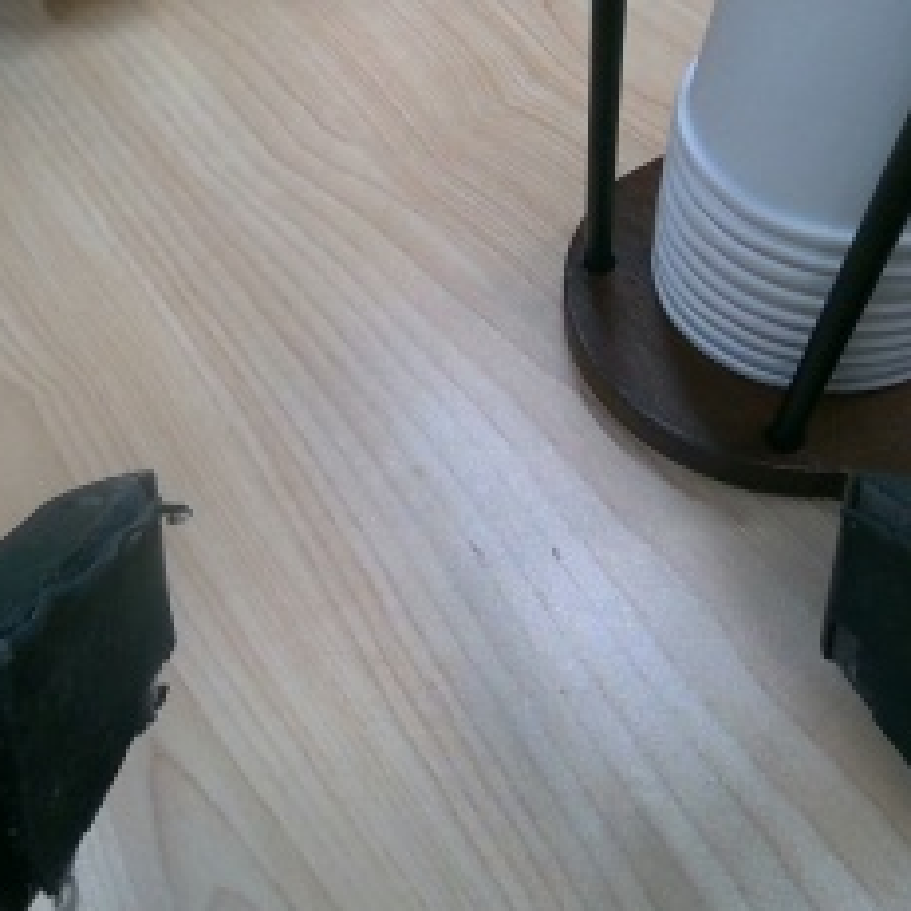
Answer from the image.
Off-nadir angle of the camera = 32 degrees
